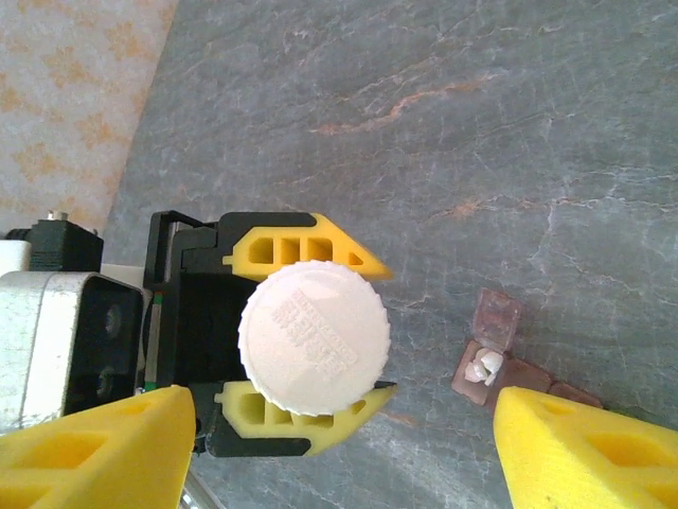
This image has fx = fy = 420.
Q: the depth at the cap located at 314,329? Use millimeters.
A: 111
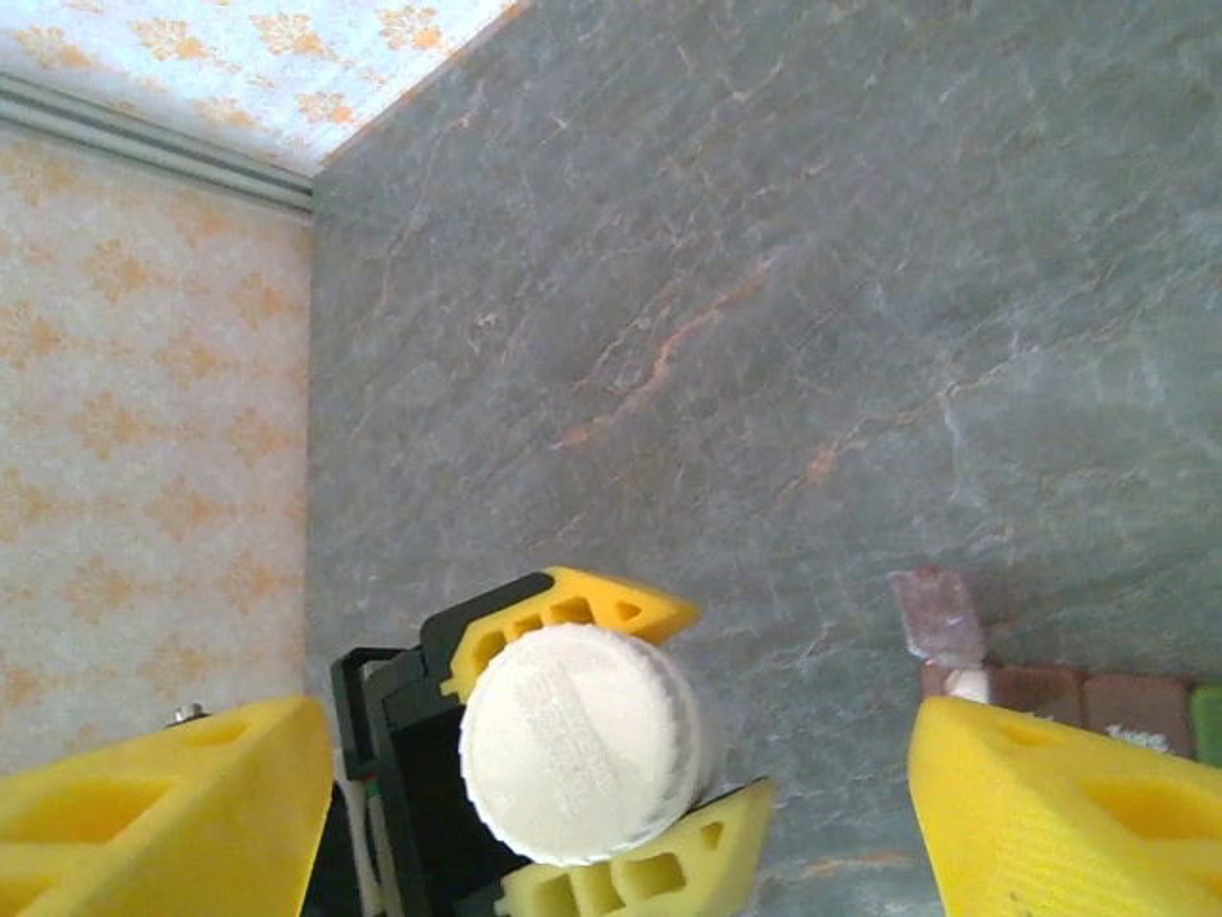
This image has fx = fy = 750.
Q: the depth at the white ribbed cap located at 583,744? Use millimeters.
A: 130
